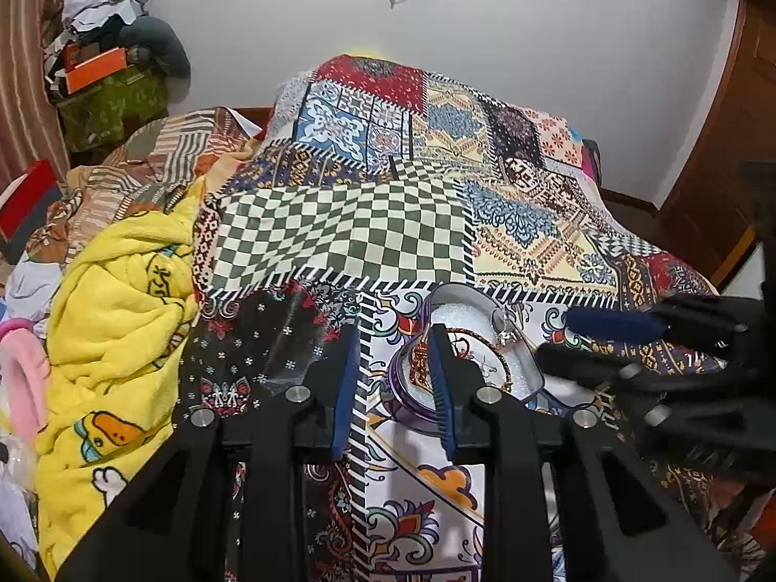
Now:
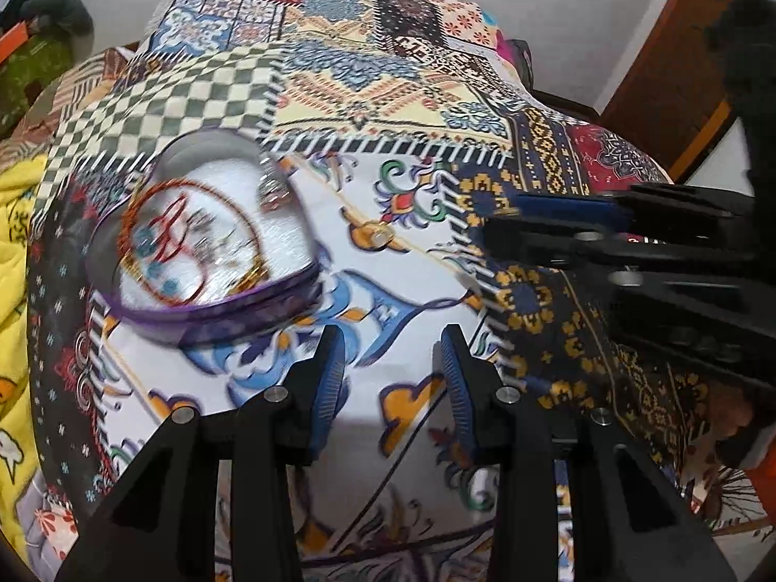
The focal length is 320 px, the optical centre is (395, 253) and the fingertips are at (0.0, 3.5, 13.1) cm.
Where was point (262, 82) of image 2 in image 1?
[458, 230]
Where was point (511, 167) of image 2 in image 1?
[616, 307]
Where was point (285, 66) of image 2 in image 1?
[473, 218]
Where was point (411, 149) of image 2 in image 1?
[564, 299]
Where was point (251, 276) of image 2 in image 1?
[505, 393]
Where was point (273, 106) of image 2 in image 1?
[469, 253]
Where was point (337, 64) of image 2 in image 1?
[508, 220]
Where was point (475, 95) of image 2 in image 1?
[591, 244]
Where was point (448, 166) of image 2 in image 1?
[582, 310]
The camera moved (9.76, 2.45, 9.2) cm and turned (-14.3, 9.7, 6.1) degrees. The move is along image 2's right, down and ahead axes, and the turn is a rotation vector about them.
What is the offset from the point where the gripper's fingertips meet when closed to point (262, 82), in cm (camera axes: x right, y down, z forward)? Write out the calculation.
Same point in image 1: (458, 230)
Lens distortion: too large to triangulate
Estimated depth ≈ 18.9 cm
Right of the camera ≈ -9.4 cm
Down from the camera ≈ -12.2 cm
Offset = (right, down, depth) - fingertips = (-9.4, -12.2, 18.9) - (0.0, 3.5, 13.1) = (-9.4, -15.7, 5.8) cm
Between the fingers? no
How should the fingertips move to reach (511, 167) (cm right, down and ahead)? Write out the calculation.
Same point in image 1: (616, 307)
Lens distortion: too large to triangulate
Estimated depth ≈ 21.9 cm
Right of the camera ≈ 8.6 cm
Down from the camera ≈ -6.4 cm
Offset = (right, down, depth) - fingertips = (8.6, -6.4, 21.9) - (0.0, 3.5, 13.1) = (8.6, -9.9, 8.8) cm
Between the fingers? no
